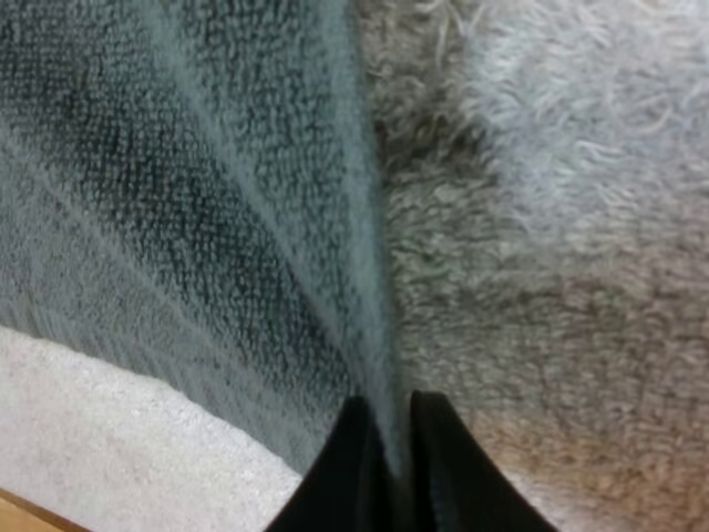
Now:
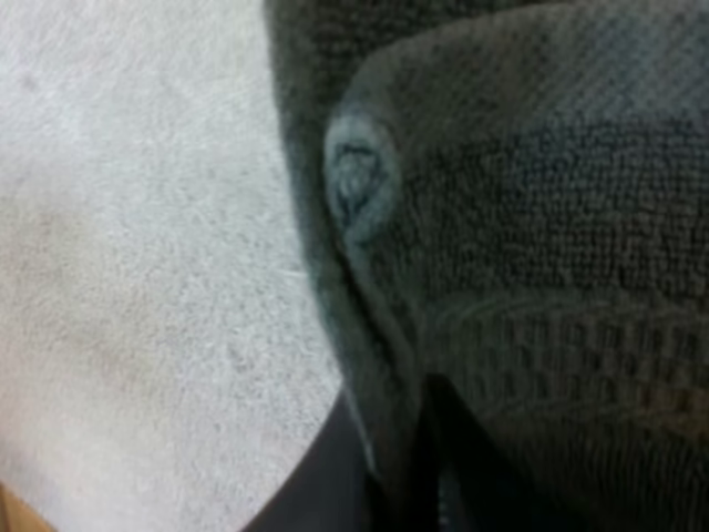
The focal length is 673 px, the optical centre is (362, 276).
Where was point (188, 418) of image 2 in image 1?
out of view
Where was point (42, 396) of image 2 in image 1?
out of view
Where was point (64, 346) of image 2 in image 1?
out of view
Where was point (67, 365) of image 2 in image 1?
out of view
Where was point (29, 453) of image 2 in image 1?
out of view
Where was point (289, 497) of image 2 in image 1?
on the gripper
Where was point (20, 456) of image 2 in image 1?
out of view
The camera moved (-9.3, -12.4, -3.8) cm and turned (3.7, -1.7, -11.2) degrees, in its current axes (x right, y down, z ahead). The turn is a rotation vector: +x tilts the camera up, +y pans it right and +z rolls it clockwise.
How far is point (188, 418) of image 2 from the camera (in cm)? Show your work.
In image 1: out of view, so can't triangulate
Estimated depth ≈ 30.7 cm
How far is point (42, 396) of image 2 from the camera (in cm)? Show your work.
In image 1: out of view, so can't triangulate
Estimated depth ≈ 41.4 cm
